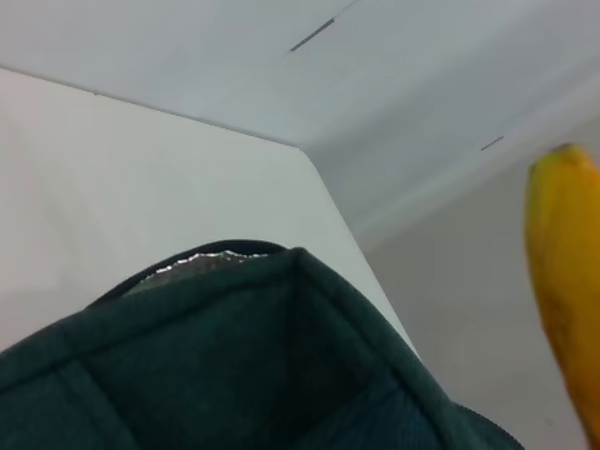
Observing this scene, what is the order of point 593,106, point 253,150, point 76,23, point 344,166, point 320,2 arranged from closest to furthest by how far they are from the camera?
1. point 76,23
2. point 320,2
3. point 253,150
4. point 344,166
5. point 593,106

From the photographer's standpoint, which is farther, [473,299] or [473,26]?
[473,299]

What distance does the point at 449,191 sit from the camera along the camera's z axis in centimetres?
146.7

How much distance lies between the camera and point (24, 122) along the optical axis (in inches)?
18.74

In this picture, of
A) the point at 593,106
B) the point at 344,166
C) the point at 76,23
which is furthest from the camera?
the point at 593,106

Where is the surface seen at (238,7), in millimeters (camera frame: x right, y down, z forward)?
(-41, -145, 542)

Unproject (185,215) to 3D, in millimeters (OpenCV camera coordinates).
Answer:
(-82, -7, 581)

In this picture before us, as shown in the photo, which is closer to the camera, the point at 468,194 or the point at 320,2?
the point at 320,2

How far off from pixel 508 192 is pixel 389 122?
655 mm

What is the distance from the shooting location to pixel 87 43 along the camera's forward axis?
0.502 m

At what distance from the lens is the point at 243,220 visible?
661mm

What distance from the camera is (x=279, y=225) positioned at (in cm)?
72.2

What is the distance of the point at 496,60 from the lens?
90.0 cm

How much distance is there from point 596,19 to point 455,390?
34.20 inches

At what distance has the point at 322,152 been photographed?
92.7 cm

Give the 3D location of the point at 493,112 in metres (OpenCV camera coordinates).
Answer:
(0.262, -0.152, 1.108)

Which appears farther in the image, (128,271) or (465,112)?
(465,112)

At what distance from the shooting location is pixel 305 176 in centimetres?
85.6

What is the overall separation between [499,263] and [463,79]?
69.9cm

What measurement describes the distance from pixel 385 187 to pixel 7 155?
83.0 centimetres

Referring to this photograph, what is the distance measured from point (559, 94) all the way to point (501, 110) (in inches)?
4.87

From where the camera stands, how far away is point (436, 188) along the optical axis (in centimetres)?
139.3

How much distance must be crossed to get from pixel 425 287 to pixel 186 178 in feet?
3.419
